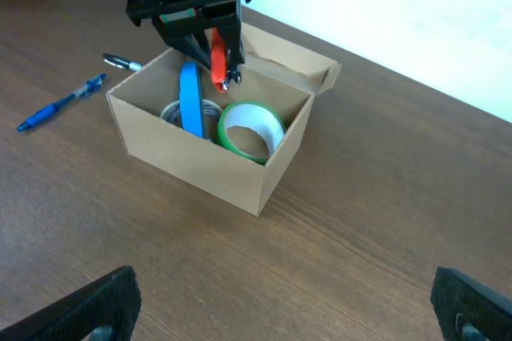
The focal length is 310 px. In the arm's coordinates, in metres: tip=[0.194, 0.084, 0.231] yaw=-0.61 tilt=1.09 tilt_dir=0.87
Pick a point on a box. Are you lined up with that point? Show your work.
Box: pixel (287, 89)
Where the gripper would land if lowered vertically: below the picture
Gap right in the picture ≈ 0.023 m
Gap up in the picture ≈ 0.287 m
Picture right, in the arm's axes = (cos(yaw), sin(yaw)) = (cos(-0.61), sin(-0.61)) = (0.820, -0.573)
Picture up, in the arm's axes = (-sin(yaw), cos(yaw)) = (0.573, 0.820)
Move = gap right * picture right + gap up * picture up = 0.023 * (0.820, -0.573) + 0.287 * (0.573, 0.820) = (0.183, 0.222) m
Goal = tip + move = (0.194, 0.084) + (0.183, 0.222) = (0.377, 0.306) m
Length of the move = sqrt(0.183^2 + 0.222^2) = 0.288 m
Lined up (within 0.02 m)? 0.288 >= 0.02, so no
